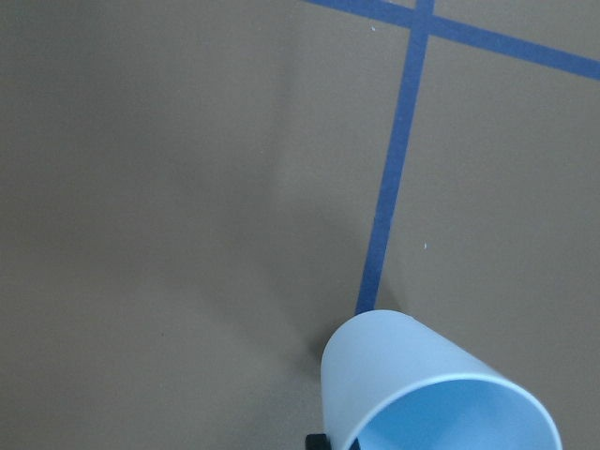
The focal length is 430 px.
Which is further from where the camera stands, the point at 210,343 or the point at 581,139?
the point at 581,139

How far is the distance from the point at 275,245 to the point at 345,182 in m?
0.048

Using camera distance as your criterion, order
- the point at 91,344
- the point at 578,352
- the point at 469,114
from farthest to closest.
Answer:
the point at 578,352 → the point at 469,114 → the point at 91,344

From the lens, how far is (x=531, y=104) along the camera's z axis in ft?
0.766

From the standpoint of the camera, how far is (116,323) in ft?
0.686

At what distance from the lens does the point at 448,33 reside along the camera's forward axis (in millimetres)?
222

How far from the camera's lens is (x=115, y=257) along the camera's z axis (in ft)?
0.676

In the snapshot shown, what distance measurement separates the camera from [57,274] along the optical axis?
0.203 m

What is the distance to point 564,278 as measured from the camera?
9.74 inches

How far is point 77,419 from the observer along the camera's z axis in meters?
0.211

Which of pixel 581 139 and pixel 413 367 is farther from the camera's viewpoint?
pixel 581 139

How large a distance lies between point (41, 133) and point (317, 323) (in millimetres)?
159

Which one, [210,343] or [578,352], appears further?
[578,352]

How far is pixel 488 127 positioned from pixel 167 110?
16.4 cm

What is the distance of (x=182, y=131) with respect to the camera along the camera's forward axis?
0.205m

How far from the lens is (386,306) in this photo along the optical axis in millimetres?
231

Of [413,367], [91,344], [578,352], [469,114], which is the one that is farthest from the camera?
[578,352]

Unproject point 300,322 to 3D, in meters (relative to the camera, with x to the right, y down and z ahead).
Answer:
(0.000, 0.049, 0.224)

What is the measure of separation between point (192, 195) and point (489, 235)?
159 mm

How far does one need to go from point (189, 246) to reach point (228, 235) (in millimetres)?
19

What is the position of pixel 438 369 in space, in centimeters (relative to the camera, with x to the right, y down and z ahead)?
(4.8, 5.0, 15.2)

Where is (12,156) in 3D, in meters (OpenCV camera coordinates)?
(-0.129, -0.032, 0.195)
